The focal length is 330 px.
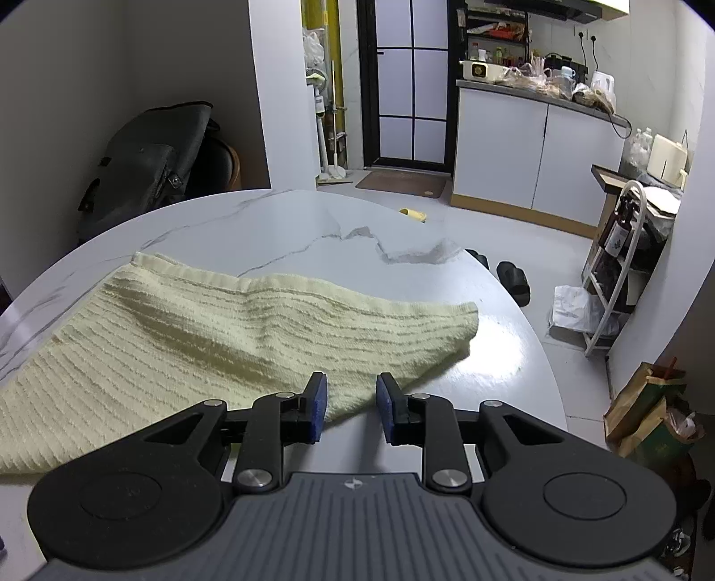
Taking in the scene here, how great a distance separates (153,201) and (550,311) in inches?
56.33

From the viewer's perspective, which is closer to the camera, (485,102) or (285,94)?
(285,94)

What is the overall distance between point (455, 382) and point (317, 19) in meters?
2.46

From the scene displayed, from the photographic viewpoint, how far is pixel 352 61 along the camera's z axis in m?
1.90

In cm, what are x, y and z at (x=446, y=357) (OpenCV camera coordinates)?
(5.5, 3.2, 19.0)

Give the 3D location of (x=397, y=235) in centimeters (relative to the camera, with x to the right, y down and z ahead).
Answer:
(4.0, -6.2, 30.0)

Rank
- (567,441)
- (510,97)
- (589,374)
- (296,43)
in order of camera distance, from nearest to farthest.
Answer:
(567,441) < (296,43) < (589,374) < (510,97)

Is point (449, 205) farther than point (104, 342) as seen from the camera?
Yes

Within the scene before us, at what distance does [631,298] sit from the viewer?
2.718ft

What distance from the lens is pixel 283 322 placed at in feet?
0.68

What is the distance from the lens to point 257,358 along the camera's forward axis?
7.07 inches

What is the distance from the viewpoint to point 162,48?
1.919ft

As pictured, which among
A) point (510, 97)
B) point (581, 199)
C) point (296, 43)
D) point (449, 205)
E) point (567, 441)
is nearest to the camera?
point (567, 441)

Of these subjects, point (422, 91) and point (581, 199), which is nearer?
point (581, 199)

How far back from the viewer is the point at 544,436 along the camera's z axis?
68 mm

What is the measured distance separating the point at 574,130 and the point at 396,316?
182.4cm

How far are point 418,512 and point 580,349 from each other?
134.9 centimetres

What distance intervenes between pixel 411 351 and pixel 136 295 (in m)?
0.21

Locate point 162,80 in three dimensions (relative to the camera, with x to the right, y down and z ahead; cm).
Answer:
(-53.2, -61.9, 65.4)

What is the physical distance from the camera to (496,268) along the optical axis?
1.43 metres

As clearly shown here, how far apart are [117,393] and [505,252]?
1.69 meters

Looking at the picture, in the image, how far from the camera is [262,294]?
0.23m

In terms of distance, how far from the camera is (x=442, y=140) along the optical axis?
214.4 centimetres
